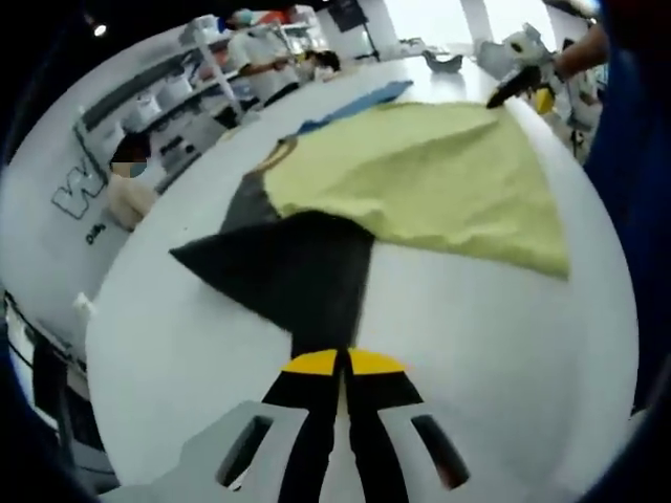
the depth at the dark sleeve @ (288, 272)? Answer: 16.8 cm, roughly.
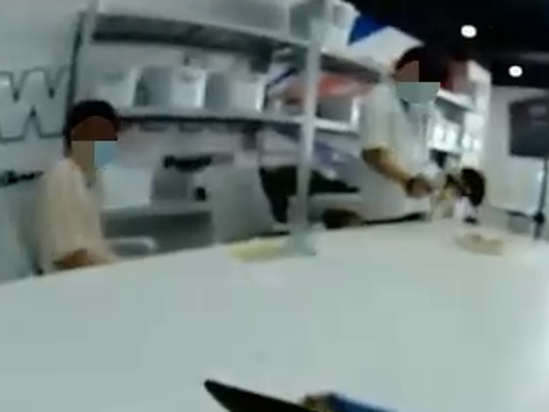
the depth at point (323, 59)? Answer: 278.1 cm, roughly.
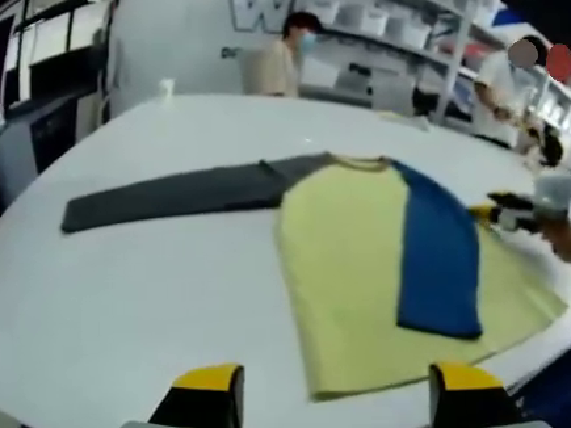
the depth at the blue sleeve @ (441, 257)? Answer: 30.0 cm, roughly.
